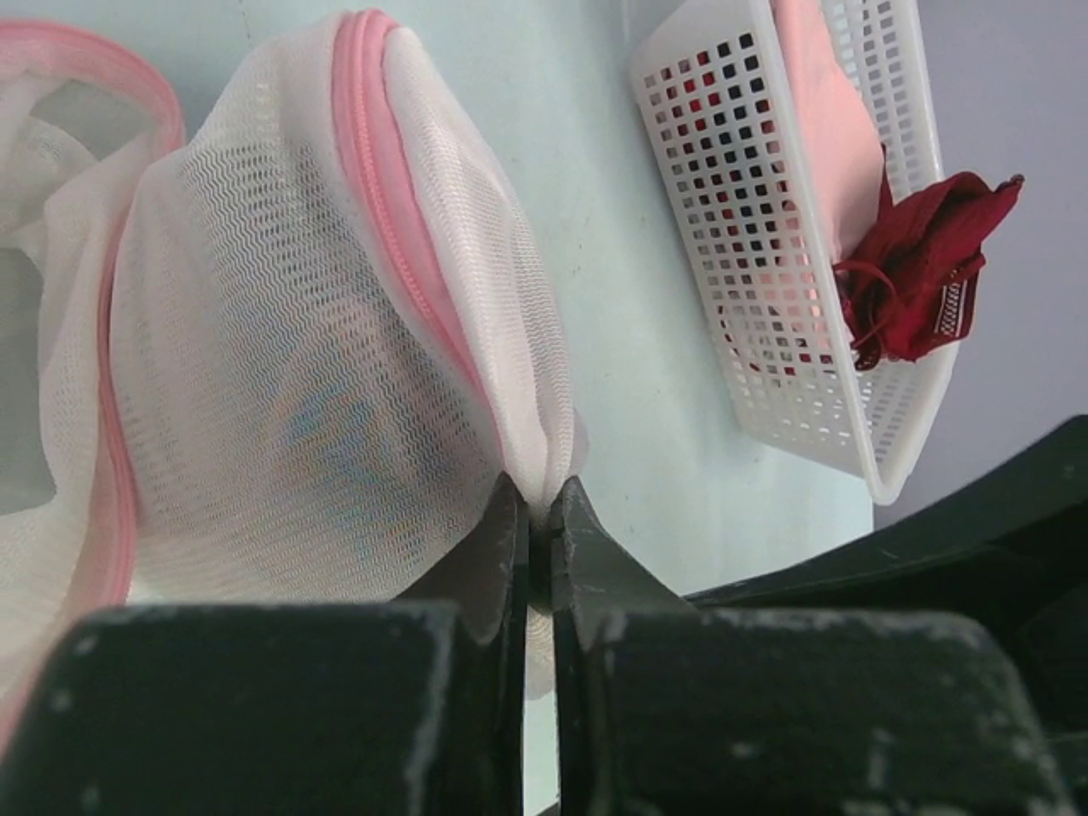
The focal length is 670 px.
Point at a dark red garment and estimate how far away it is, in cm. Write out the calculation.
Position in the image: (912, 271)
Edges: (880, 359), (945, 180)
Apparent span = √((945 - 880)² + (359 - 180)²) = 190 px
Real span ≈ 12.7 cm
Distance from the camera = focal length × real span / apparent span = 670 × 12.7 / 190 = 44.8 cm
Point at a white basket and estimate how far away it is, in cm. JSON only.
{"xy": [708, 75], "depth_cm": 34.6}
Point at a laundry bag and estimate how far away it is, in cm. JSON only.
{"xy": [334, 349], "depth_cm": 14.6}
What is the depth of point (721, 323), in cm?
44.2
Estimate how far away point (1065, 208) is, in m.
0.65
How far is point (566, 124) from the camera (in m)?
0.36
